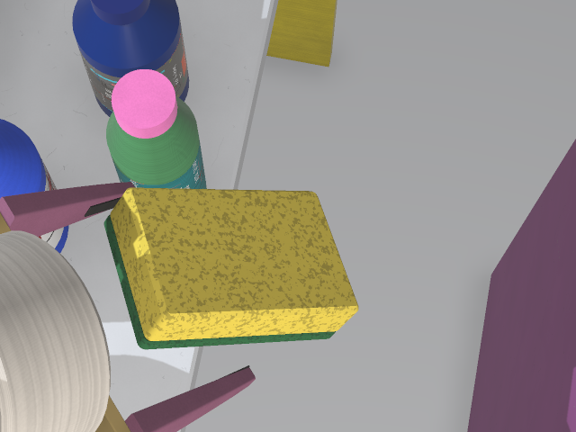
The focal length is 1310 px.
Input: What's the z-distance of the sponge located at 228,266 from the camera? (in cm) Just the number.
Output: 54
Input: distance the bottle located at 154,134 and the sponge located at 228,266
(in cm) Just the number.
Output: 11
Input: What's the depth of the bottle located at 154,134 in this frame? (in cm) Just the number.
Output: 62
Input: Is the distance from the camera to the spot at 465,279 smaller than the distance from the camera to the spot at 89,211?
Output: No
Input: How far do you reckon the spot at 295,350 is from the spot at 465,279? (in cm) Just the number.
Output: 21
Input: Which is at less depth: the spot at 207,410 or the spot at 11,139?
Output: spot at 207,410
